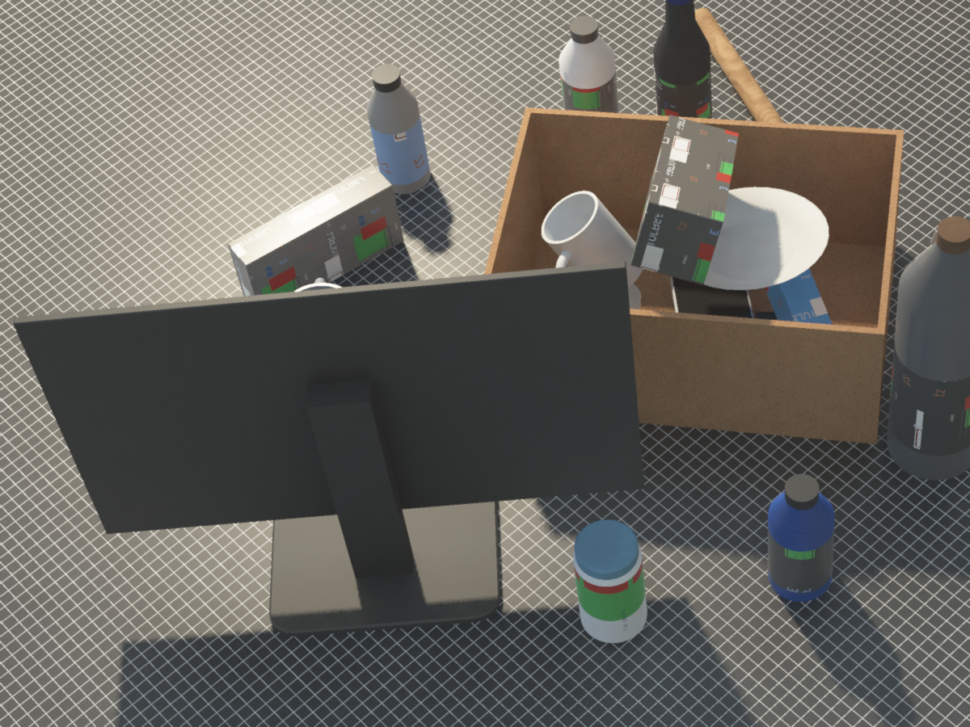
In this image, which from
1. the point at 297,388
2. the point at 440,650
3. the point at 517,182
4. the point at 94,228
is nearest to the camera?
the point at 297,388

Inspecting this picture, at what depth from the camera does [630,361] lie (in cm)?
178.1

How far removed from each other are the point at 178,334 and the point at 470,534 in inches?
16.03

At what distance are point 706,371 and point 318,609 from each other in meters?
0.432

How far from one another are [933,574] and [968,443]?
13.1cm

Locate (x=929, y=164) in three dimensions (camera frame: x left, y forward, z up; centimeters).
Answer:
(-47.9, 225.0, 21.5)

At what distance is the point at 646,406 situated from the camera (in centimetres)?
205.3

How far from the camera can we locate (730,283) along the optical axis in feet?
6.577

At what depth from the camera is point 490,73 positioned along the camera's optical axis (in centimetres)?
241.0

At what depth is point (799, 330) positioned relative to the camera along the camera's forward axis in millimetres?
1917

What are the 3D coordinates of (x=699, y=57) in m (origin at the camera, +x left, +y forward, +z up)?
(-0.225, 2.182, 0.320)

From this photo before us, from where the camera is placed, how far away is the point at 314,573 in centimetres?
199.4

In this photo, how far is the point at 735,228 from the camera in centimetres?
207.6

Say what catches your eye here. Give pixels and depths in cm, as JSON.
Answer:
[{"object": "plate", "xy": [765, 239], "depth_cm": 205.5}]

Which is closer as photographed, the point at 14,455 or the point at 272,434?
the point at 272,434

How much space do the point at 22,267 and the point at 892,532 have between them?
990 millimetres

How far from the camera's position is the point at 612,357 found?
1.776 metres
